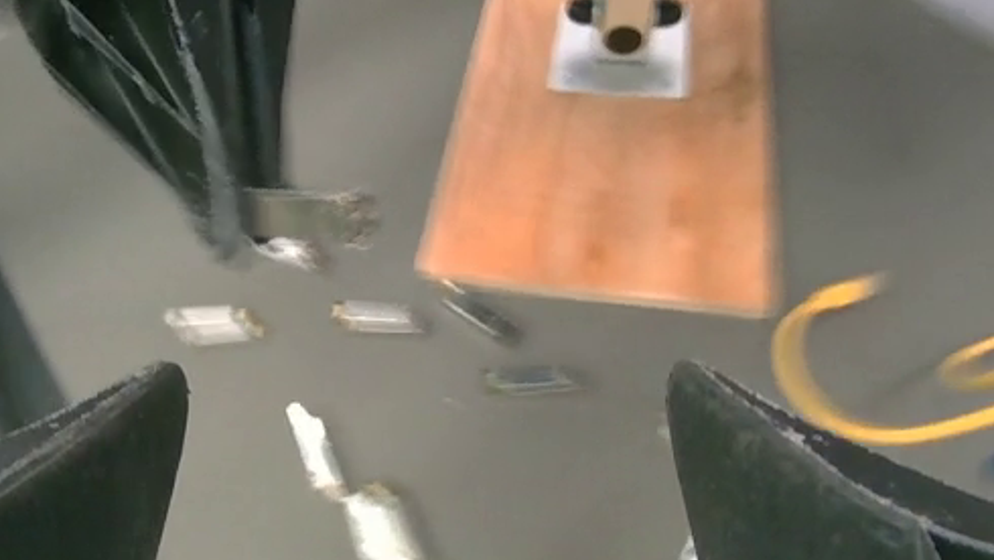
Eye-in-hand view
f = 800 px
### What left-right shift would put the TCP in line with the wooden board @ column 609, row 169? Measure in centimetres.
11.8 cm right.

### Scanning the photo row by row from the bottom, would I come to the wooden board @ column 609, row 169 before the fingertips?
No.

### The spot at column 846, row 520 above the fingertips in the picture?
No.

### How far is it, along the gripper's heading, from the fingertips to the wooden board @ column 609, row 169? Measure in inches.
About 13.0 in.

